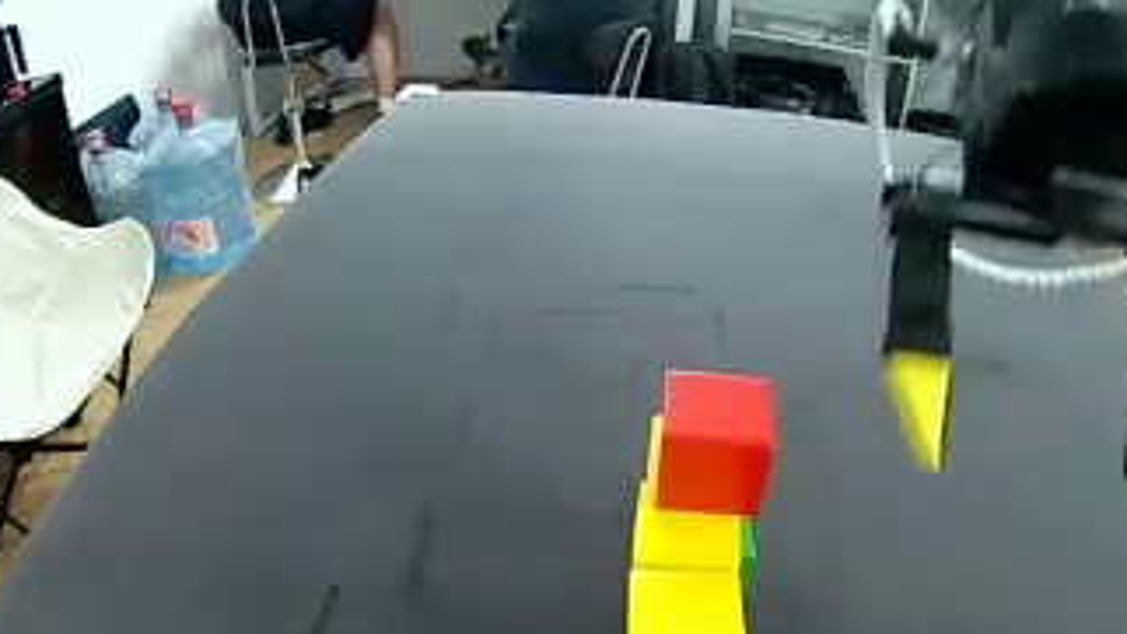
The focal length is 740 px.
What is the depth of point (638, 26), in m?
1.74
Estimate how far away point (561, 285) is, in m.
0.46
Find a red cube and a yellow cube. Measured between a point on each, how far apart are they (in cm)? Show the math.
Red cube: pixel (715, 457), depth ~ 20.0 cm
Yellow cube: pixel (684, 614), depth ~ 18.9 cm
Difference in the image plane ~ 4.2 cm
Depth difference = 20.0 - 18.9 = 1.1 cm
Total distance = sqrt(difference in the image plane**2 + depth difference**2) = sqrt(4.2**2 + 1.1**2) = 4.3 cm
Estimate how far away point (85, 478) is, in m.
0.31
